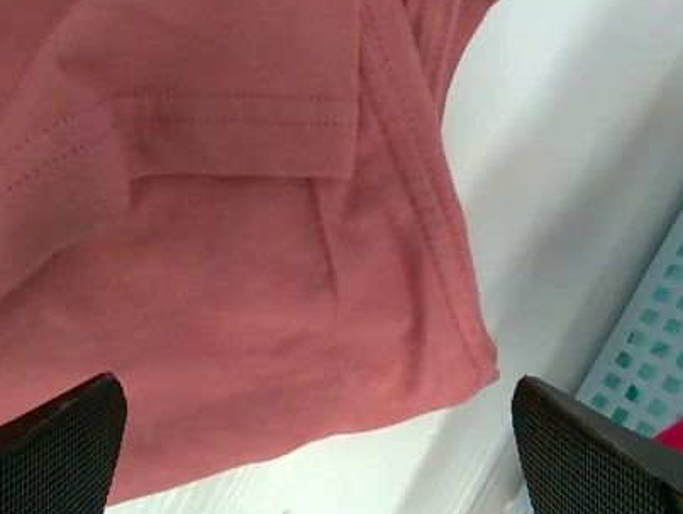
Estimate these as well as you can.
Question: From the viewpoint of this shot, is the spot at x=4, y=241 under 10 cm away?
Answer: No

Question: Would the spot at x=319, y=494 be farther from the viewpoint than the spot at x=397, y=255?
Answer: Yes

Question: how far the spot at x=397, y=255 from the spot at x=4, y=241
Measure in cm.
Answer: 10.9

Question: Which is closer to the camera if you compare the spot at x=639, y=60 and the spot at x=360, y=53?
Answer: spot at x=360, y=53

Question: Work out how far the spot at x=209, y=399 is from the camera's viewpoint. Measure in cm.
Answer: 20.9

